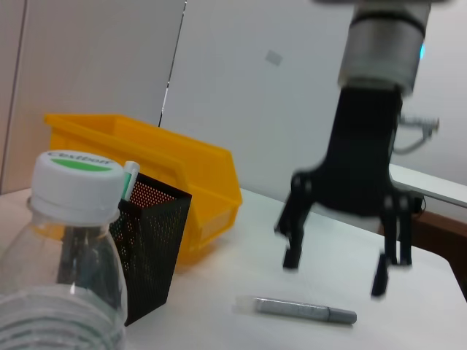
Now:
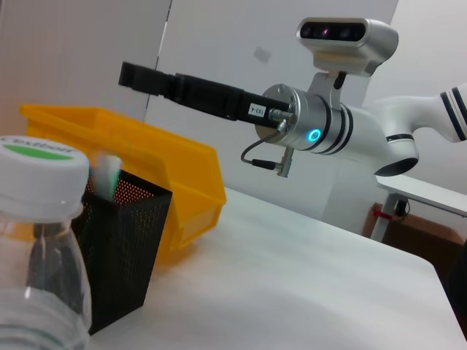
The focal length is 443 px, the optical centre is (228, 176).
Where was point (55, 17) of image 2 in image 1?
[74, 28]
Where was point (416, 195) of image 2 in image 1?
[430, 191]
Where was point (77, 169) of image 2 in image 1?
[116, 179]
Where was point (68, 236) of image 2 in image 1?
[106, 238]
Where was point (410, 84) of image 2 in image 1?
[424, 80]
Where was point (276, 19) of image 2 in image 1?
[288, 21]
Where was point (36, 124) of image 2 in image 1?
[59, 132]
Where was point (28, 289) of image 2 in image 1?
[73, 286]
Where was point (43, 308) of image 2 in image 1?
[85, 303]
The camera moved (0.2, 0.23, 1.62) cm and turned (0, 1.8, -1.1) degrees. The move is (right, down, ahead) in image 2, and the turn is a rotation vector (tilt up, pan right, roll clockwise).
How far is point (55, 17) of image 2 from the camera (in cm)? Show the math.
Same point in image 1: (74, 28)
Lens distortion: small
Without the rotation = (74, 28) rotated by (0, -1.8, 1.1) degrees = (61, 23)
Shift in x = 61 - 55 = 6 px, too small to triangulate
Depth: about 59.6 cm
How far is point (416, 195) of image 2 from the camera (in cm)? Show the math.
Same point in image 1: (430, 191)
Lens distortion: small
Without the rotation = (430, 191) rotated by (0, -1.8, 1.1) degrees = (413, 194)
Shift in x = 413 - 416 = -3 px, too small to triangulate
Depth: about 182.7 cm
